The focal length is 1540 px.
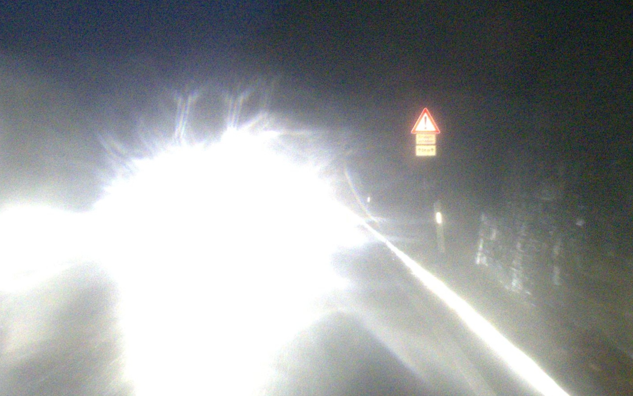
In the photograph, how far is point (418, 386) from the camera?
37.5ft

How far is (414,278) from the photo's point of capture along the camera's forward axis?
23.1 metres

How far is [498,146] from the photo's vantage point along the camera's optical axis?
4441 cm

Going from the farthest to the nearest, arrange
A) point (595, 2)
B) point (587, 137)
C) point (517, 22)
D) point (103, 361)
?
point (517, 22) > point (595, 2) > point (587, 137) > point (103, 361)

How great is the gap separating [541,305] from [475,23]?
29123 mm

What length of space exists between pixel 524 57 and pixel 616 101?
3091 cm

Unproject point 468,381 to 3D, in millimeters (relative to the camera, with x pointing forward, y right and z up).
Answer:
(12164, 1205, -1440)

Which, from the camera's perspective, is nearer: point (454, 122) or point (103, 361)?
point (103, 361)

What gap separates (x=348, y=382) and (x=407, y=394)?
2.57 feet

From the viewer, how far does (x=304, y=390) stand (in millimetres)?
11052

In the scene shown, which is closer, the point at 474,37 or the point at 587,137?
the point at 587,137

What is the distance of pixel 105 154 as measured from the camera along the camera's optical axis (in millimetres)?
51371

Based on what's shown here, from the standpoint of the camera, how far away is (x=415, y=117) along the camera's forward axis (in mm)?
44622

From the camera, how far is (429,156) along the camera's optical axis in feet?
146

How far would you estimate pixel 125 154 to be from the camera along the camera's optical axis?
169ft

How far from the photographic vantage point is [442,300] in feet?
61.6

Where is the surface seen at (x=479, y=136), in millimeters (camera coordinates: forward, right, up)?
(44411, 4713, 1755)

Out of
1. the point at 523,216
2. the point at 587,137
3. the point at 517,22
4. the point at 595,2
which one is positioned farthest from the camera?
the point at 517,22

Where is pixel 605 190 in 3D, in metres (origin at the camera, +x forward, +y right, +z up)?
(14.03, 2.64, 0.07)

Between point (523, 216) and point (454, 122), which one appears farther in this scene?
point (454, 122)

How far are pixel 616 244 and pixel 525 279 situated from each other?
19.7ft

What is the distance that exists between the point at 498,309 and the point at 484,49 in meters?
33.4

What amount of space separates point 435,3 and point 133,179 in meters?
13.1
